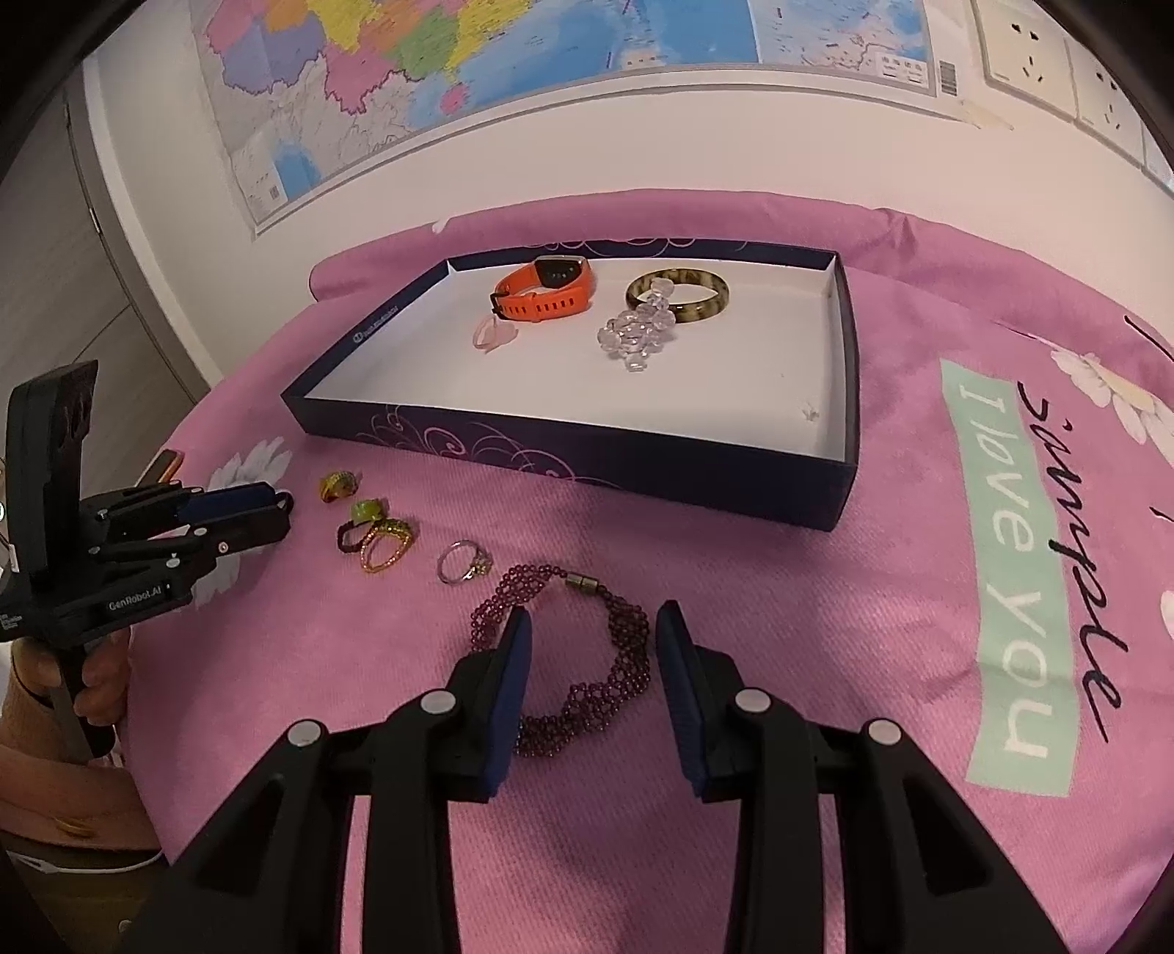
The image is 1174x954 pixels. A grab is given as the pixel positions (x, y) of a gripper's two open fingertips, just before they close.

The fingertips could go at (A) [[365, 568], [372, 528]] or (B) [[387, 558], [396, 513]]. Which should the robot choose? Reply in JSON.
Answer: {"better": "B", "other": "slips"}

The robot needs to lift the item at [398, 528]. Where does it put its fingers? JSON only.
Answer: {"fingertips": [[390, 556], [396, 515]]}

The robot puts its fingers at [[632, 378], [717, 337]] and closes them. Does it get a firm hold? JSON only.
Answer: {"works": false, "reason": "slips"}

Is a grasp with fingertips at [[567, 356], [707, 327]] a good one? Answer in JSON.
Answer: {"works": true}

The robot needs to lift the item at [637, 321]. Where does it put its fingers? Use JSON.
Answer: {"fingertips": [[594, 356], [677, 319]]}

